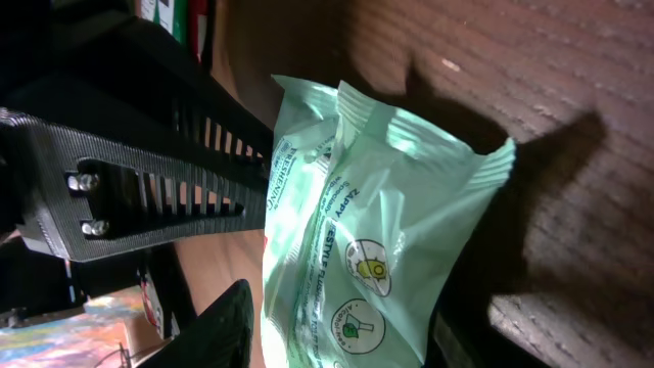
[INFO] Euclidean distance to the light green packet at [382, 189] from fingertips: 41 mm.
